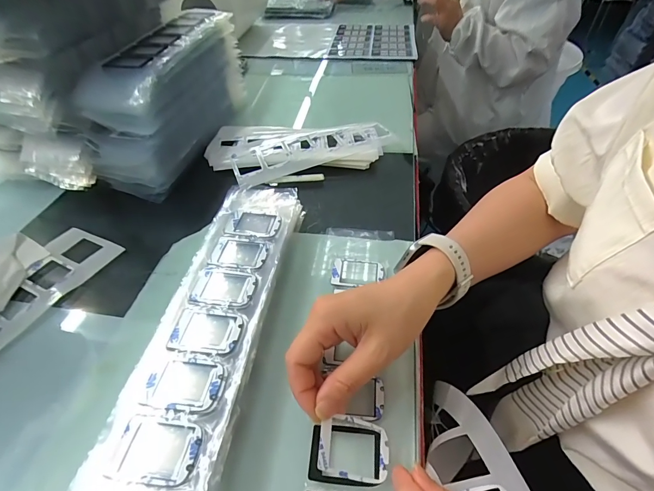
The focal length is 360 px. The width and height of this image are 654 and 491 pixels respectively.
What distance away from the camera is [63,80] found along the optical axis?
0.393 metres

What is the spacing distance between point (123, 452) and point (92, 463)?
17 mm

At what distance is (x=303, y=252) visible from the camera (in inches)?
15.17

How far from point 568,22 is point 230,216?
952 mm

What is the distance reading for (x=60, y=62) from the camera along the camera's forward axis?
1.310 feet

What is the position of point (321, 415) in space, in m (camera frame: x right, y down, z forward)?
(-0.004, 0.112, 0.236)

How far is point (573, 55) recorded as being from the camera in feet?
4.456

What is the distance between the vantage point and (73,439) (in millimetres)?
272

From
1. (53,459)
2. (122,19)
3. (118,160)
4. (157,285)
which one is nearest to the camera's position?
(53,459)

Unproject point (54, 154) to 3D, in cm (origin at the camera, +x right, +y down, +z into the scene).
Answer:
(-32.7, -10.9, 43.1)

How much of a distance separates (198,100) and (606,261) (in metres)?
0.531

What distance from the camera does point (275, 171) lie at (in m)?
0.476

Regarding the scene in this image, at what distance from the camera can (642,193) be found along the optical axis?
0.215 m

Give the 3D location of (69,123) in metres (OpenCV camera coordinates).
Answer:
(-0.305, -0.144, 0.425)

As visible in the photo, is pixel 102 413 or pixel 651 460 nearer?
pixel 651 460

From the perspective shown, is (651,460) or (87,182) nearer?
(651,460)

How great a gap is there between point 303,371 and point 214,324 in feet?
0.282

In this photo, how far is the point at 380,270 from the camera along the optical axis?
365 mm

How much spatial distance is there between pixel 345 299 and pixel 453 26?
91.9 centimetres

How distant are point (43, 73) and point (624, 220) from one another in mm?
540

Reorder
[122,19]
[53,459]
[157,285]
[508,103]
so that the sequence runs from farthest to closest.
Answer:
[508,103] → [122,19] → [157,285] → [53,459]

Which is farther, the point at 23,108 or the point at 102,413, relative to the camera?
the point at 23,108

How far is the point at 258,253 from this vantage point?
0.333m
